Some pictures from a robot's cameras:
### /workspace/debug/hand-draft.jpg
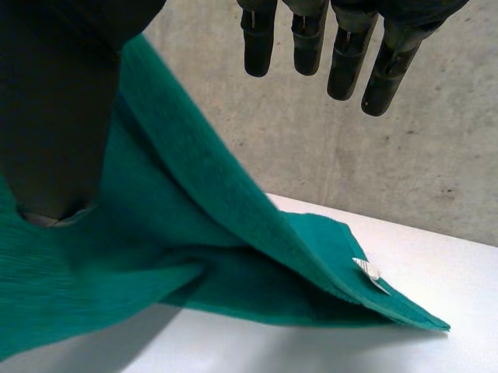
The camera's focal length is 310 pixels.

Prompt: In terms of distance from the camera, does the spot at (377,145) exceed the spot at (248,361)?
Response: yes

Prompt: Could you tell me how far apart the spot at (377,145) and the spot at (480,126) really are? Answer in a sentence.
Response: I'd say 15.6 cm.

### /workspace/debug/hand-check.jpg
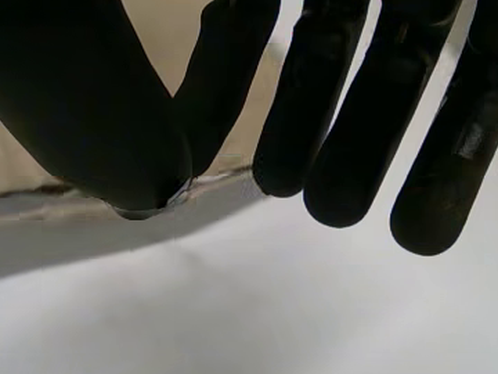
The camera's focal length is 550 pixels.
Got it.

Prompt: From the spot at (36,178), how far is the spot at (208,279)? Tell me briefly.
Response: approx 10.8 cm

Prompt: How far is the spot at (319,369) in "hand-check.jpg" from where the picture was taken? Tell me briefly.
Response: Depth: 31.5 cm.

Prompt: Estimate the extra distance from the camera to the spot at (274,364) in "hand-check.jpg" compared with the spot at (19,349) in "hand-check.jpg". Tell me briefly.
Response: 6.2 cm.

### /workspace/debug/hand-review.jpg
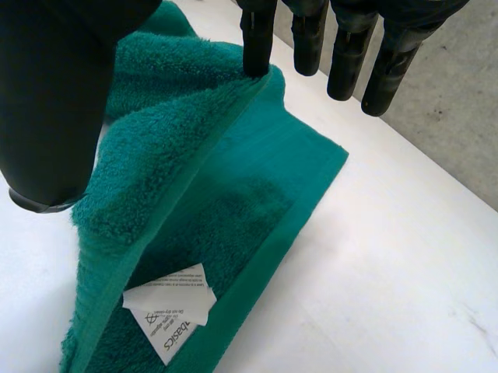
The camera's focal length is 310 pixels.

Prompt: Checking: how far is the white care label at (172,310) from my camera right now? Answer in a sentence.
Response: I'd estimate 16.9 cm.

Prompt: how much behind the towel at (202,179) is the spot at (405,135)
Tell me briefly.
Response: 38.3 cm, approximately.

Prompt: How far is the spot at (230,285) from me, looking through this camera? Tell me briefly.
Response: About 19.7 cm.

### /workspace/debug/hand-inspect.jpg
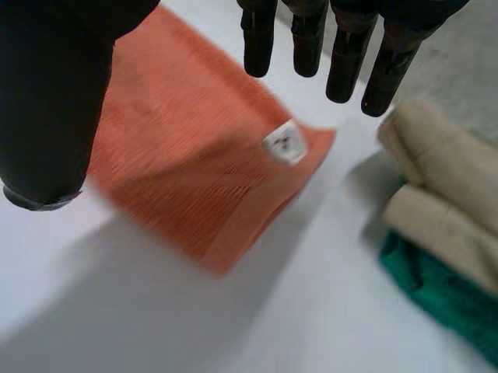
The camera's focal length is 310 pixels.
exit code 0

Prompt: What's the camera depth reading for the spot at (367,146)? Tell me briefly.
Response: Depth: 41.8 cm.

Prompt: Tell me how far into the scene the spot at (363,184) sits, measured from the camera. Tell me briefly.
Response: 33.6 cm.

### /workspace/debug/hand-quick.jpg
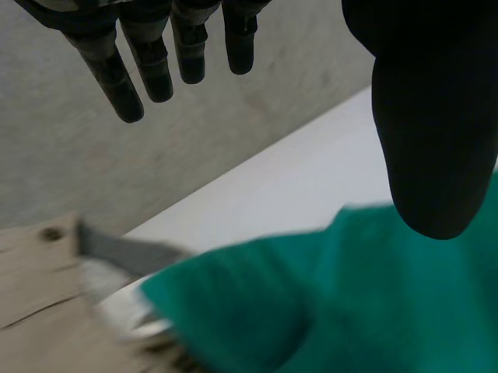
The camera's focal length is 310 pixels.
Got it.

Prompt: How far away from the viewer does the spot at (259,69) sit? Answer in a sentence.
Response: That's 64.6 cm.

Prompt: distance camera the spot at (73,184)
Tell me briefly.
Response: About 57.0 cm.

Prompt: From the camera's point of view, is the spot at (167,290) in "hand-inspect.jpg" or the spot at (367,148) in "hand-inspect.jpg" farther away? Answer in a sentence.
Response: The spot at (367,148) in "hand-inspect.jpg" is the more distant one.

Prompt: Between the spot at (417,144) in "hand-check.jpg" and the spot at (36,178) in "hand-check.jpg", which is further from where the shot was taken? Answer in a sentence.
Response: The spot at (417,144) in "hand-check.jpg" lies farther out.

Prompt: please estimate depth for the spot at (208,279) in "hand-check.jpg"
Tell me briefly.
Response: Estimated at 31.2 cm.

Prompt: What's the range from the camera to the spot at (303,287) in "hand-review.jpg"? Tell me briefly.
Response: Maybe 22.4 cm.

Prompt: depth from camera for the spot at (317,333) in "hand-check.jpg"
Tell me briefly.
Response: 32.9 cm.

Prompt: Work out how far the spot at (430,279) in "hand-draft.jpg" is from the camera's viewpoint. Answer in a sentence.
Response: I'd say 36.8 cm.

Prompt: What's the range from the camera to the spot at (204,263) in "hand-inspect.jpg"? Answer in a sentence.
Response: The spot at (204,263) in "hand-inspect.jpg" sits about 18.0 cm away.

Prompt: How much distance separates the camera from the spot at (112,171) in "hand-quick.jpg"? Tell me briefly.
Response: 58.9 cm from the camera.

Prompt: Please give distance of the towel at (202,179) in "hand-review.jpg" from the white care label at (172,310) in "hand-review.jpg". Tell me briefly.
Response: About 11.5 cm apart.

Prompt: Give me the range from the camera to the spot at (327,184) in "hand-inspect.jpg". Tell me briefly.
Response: Somewhere near 30.0 cm.

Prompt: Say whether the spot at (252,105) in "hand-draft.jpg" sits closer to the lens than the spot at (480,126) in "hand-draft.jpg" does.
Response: no

